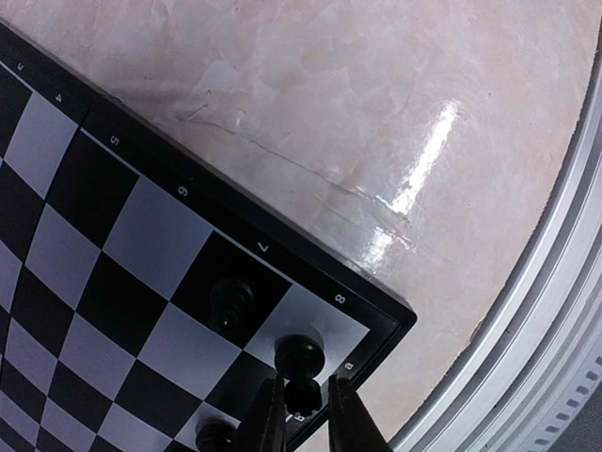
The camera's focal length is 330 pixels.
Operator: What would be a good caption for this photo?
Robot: A dark gripper reaches toward a piece at the corner of a chessboard on a glossy, marbled surface.
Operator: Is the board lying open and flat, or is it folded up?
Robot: The board is lying open and flat.
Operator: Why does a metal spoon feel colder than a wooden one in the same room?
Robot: Metal conducts heat away from your hand faster than wood does, so it feels colder even at the same temperature.
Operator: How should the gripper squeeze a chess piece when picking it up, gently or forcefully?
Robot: Gently
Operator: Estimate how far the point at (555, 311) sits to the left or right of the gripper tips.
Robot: right by 5.1 inches
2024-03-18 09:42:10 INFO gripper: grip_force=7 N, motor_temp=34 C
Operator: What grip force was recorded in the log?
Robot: 7 N
